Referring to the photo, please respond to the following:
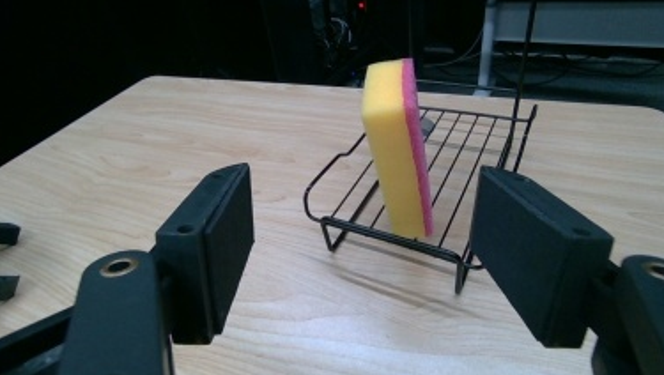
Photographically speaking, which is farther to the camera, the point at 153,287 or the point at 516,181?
the point at 516,181

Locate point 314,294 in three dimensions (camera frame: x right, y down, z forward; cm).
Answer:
(-1.4, 8.3, 30.0)

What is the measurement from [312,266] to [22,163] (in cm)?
50.5

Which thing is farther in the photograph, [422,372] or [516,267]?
[422,372]

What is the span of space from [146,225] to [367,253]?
23.6 centimetres

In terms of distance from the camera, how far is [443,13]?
6.107ft

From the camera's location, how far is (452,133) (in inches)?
16.95

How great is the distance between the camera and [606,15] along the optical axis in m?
1.301

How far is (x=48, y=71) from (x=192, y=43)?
542mm

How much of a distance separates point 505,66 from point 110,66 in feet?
5.361

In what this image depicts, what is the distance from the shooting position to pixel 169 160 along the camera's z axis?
1.605 ft

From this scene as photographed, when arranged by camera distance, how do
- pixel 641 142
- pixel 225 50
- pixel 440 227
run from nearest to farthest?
pixel 440 227 < pixel 641 142 < pixel 225 50

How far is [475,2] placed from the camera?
69.21 inches

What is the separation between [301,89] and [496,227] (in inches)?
20.39

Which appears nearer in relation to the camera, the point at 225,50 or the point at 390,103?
the point at 390,103

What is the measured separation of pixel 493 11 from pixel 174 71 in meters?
1.192

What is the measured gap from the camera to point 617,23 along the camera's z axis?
1304 mm

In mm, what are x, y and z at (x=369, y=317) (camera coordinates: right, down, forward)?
(27, 93, 278)

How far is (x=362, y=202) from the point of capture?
1.198 ft

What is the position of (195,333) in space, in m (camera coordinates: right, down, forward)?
(-0.027, 0.028, 0.075)

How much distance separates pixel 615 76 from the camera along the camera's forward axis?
1.628 meters

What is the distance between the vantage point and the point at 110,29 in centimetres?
115.7

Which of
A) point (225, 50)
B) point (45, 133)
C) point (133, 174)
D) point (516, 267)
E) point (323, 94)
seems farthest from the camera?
point (225, 50)
